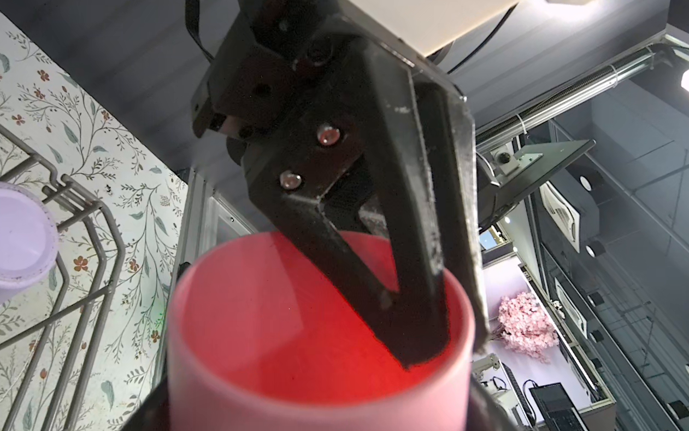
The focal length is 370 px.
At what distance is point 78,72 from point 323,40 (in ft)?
2.079

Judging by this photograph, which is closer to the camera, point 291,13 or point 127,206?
point 291,13

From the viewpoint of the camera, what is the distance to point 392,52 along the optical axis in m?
0.109

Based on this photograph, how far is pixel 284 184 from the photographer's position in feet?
0.381

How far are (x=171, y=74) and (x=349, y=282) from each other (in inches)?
23.70

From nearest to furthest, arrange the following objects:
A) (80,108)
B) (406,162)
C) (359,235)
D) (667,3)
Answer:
(406,162) < (359,235) < (80,108) < (667,3)

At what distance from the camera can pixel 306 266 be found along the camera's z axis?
0.113m

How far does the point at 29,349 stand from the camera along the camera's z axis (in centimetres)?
33.8

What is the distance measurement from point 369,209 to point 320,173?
3.1cm

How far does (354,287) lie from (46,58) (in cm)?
60.8

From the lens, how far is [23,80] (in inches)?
16.75

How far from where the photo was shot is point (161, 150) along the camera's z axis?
26.46 inches

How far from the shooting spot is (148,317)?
486 millimetres

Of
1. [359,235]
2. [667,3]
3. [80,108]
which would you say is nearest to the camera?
[359,235]

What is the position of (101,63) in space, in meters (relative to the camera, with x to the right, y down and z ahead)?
(-0.391, -0.227, 0.540)

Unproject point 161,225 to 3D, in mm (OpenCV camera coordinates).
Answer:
(-295, 14, 573)

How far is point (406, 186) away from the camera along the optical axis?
0.313ft

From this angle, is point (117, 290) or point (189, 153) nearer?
point (117, 290)

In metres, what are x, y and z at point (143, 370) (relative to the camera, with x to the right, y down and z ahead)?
(-0.247, 0.175, 0.451)

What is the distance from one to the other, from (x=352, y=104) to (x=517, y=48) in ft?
2.351

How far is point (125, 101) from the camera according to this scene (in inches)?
23.24

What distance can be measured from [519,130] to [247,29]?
0.795m

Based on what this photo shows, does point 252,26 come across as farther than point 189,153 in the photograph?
No
